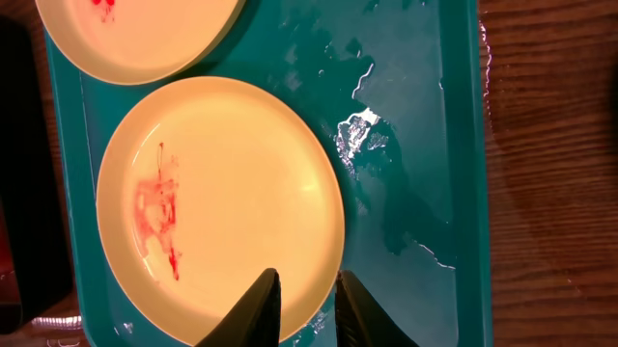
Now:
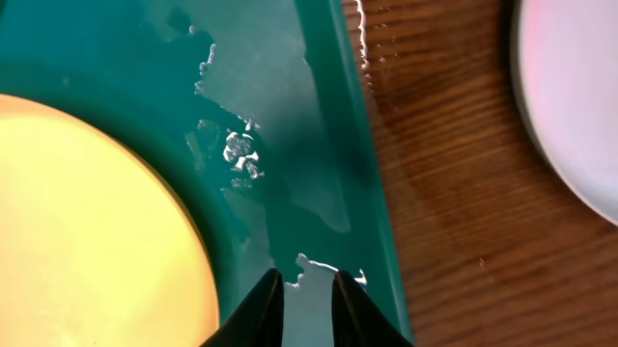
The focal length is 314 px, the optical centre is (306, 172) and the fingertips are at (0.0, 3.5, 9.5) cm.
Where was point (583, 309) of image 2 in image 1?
out of view
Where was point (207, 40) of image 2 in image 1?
[369, 62]
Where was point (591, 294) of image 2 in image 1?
out of view
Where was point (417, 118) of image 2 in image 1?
[525, 140]
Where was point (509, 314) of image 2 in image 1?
[590, 331]
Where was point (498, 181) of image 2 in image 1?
[595, 206]
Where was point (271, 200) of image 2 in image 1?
[392, 184]
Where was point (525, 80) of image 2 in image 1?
out of view
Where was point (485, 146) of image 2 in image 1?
[585, 173]
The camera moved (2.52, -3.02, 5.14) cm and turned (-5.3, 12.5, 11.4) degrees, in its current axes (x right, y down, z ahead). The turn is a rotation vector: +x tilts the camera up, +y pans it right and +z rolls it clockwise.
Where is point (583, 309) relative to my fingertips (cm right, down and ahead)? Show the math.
In image 1: out of view, so can't triangulate
Depth by eye ~ 15.7 cm
Right of the camera ~ 14.0 cm
Down from the camera ~ 7.0 cm
Offset = (right, down, depth) - fingertips = (14.0, 7.0, 15.7) - (0.0, 3.5, 9.5) = (14.0, 3.5, 6.2) cm
Would closing now pinch that exact spot? no
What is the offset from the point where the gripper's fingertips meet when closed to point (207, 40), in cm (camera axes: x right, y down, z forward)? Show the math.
In image 1: (369, 62)
Lens distortion: small
With the camera's turn undone = (369, 62) rotated by (5.3, -12.5, -11.4) degrees = (275, 26)
Disparity in x = 275 - 207 = 68 px
Pixels from centre = 275 - 306 = -31 px
Depth = (focal length * move right - pixels from centre * move ahead) / disparity = (314 * 2.52 - (-31) * 5.14) / 68 = (791.28 - (-159.34)) / 68 = 950.62 / 68 = 14.0 cm
Right of the camera = (x - centre x) * depth / focal length = (207 - 306) * 14.0 / 314 = -4.4 cm
Down from the camera = (y - centre y) * depth / focal length = (40 - 172) * 14.0 / 314 = -5.9 cm
Offset = (right, down, depth) - fingertips = (-4.4, -5.9, 14.0) - (0.0, 3.5, 9.5) = (-4.4, -9.4, 4.5) cm
Would closing now pinch that exact spot? no
